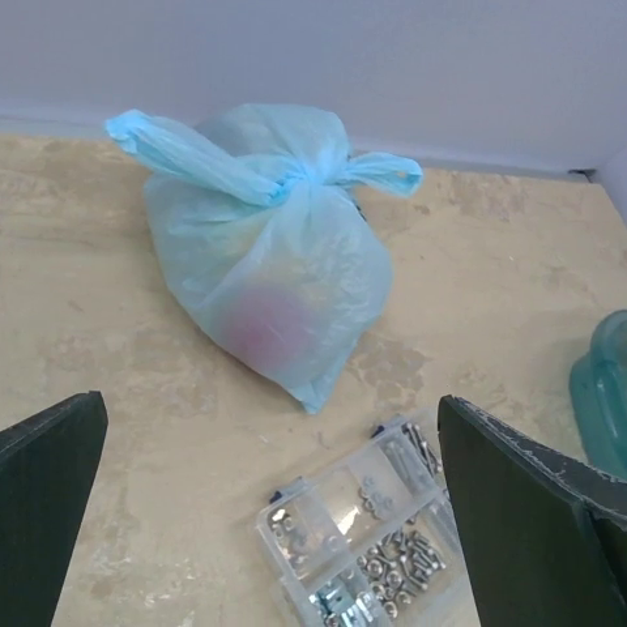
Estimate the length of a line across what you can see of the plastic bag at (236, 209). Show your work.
Real size ≈ 24.9 cm
Edges: (106, 128), (384, 301)
Size in the image = √((384 − 106)² + (301 − 128)²) = 327 px
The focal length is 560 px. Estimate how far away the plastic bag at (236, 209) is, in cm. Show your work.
Distance = focal length × real size / size in the image = 560 × 24.9 / 327 = 42.6 cm
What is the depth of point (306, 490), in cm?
44.7
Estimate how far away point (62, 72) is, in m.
0.527
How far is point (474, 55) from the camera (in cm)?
64.3
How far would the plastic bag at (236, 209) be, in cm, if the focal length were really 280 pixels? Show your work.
Distance = focal length × real size / size in the image = 280 × 24.9 / 327 = 21.3 cm
